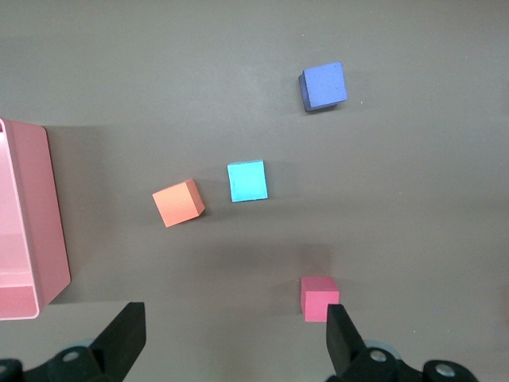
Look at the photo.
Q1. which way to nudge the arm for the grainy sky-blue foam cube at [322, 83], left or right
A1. right

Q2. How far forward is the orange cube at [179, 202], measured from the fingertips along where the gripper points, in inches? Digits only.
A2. 13.4

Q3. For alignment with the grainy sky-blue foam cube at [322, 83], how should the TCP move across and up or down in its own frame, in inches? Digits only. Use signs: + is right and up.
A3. (4.3, 8.1)

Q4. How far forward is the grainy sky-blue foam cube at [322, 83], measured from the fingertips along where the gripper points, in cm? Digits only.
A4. 32.7

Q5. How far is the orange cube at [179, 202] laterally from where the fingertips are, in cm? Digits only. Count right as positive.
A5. -11.6

